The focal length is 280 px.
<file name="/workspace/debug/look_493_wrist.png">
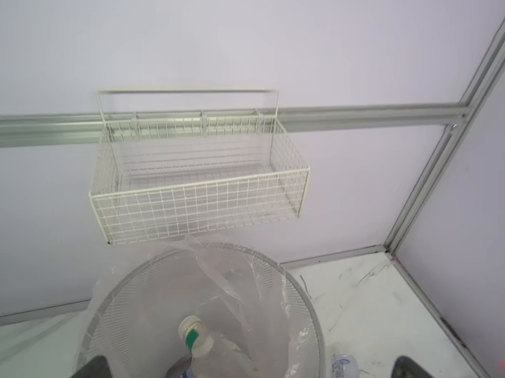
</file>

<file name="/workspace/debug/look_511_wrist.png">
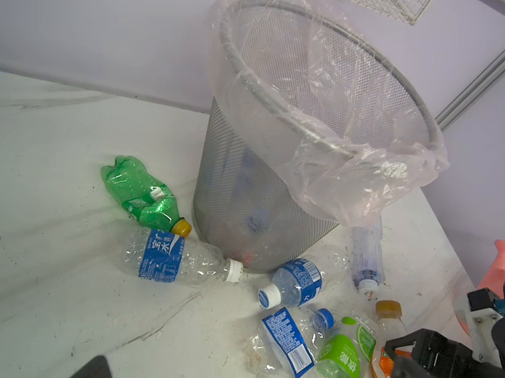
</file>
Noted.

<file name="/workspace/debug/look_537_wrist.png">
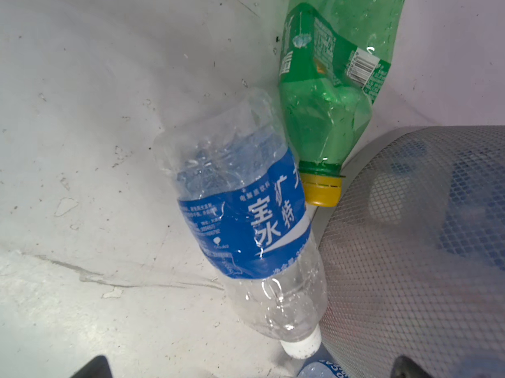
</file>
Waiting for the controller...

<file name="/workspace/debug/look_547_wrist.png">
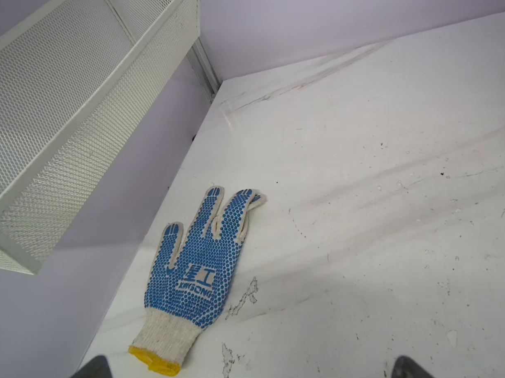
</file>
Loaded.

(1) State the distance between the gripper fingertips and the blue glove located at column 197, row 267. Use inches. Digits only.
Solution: 9.0
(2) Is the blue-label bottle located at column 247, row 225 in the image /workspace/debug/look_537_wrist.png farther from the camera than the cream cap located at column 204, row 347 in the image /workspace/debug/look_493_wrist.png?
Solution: no
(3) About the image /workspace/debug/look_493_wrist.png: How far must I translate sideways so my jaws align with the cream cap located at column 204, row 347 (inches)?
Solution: 2.8 left
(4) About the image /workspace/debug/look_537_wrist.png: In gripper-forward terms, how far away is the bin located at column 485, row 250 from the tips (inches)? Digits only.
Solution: 1.5
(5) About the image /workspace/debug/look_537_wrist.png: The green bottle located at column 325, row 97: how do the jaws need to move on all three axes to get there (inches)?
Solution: 1.5 right / 2.9 up / 3.6 forward
